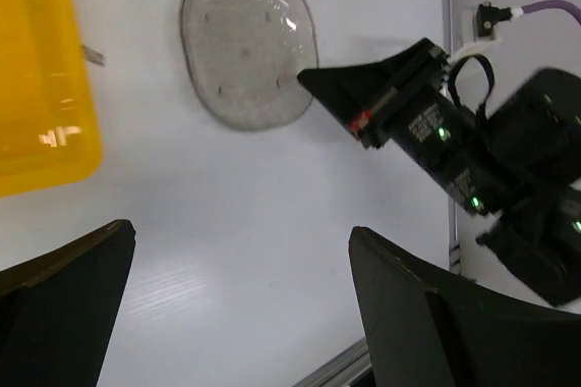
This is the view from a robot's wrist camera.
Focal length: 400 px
<question>How far ahead of the fingertips, along the approach axis, is the orange plate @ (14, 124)? [meters] Leave out the unit.</question>
<answer>0.125</answer>
<question>Looking at the image, does the orange plate sit to the right of the end effector?</question>
<answer>no</answer>
